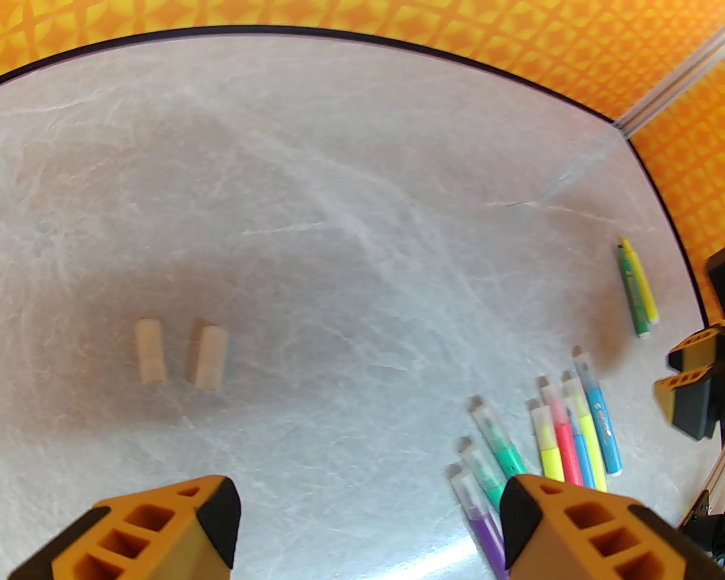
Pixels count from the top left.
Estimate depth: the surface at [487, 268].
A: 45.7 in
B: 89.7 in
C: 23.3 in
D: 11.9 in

D

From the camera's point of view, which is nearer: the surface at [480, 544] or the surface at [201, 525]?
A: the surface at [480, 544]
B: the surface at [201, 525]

B

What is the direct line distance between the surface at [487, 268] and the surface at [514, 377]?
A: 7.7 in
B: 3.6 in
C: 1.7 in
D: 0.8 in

B

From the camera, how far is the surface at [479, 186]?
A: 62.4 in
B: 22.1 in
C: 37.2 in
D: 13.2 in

D

